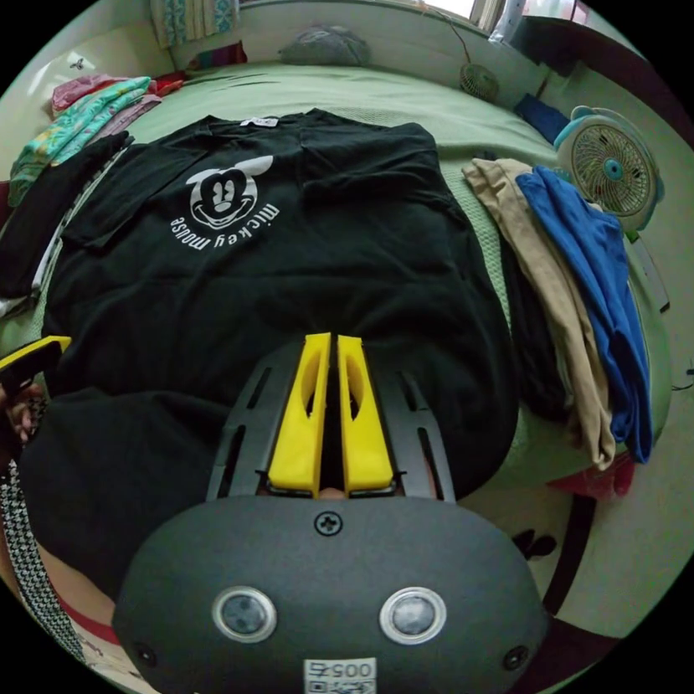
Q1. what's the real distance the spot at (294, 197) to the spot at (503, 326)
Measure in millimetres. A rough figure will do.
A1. 259

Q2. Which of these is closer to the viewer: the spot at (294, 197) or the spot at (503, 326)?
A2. spot at (503, 326)

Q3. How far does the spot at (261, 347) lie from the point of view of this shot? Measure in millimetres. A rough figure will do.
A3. 178

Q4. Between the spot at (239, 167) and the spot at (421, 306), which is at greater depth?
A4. spot at (239, 167)

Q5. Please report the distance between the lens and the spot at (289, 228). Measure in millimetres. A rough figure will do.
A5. 222

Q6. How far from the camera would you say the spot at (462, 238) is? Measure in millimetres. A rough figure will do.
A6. 229

